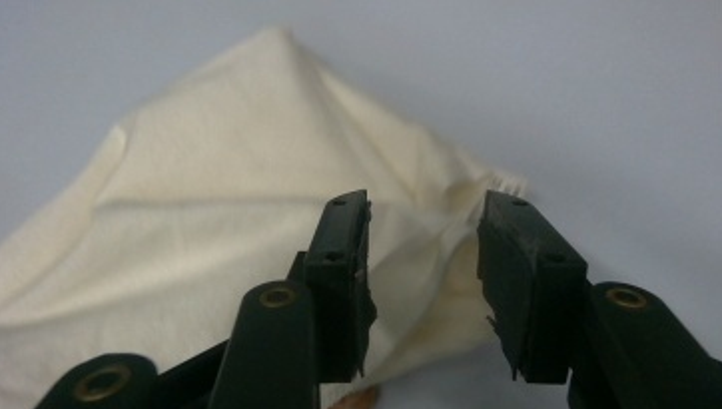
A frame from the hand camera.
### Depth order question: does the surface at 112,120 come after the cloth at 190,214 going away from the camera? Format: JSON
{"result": true}

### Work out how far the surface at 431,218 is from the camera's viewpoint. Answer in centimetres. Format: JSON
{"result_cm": 14}

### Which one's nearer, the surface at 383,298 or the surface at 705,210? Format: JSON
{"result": "surface at 383,298"}

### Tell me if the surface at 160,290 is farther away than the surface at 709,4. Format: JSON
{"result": false}

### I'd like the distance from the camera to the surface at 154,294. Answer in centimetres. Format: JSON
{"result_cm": 13}

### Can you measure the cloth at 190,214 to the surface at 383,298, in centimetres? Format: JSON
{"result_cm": 7}

